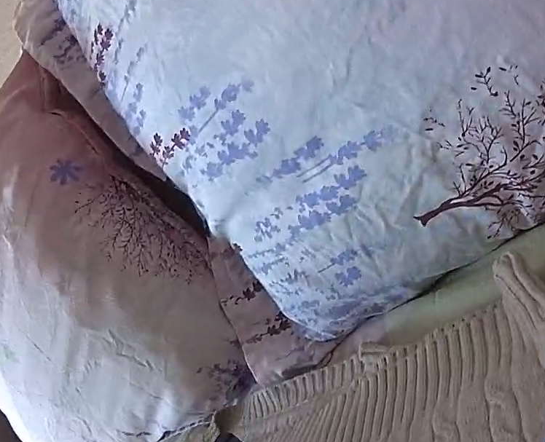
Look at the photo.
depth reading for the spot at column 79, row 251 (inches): 12.2
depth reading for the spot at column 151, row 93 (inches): 9.6
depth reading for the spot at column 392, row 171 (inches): 7.7
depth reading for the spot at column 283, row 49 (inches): 7.2
